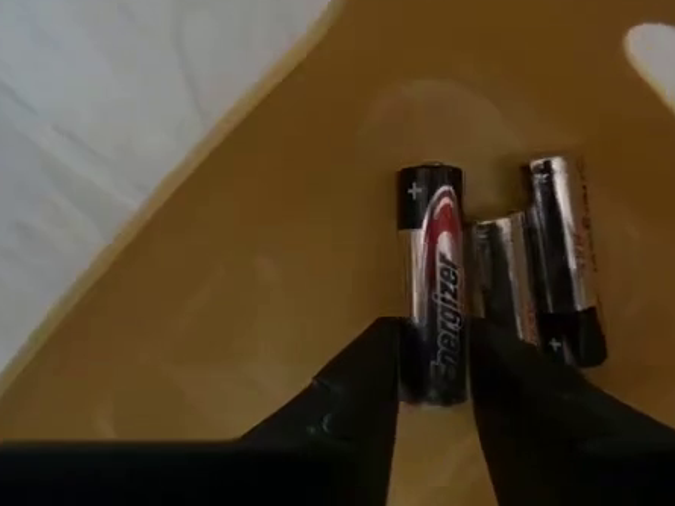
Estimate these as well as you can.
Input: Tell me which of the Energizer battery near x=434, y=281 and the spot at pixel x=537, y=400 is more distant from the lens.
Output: Energizer battery near x=434, y=281
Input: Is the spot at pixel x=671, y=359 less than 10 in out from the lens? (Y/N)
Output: Y
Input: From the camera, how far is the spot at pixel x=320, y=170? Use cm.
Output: 11.7
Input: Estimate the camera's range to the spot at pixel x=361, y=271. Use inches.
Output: 4.7
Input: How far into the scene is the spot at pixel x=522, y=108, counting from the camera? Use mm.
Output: 112
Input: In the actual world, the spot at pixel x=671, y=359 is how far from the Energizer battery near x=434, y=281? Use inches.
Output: 2.9
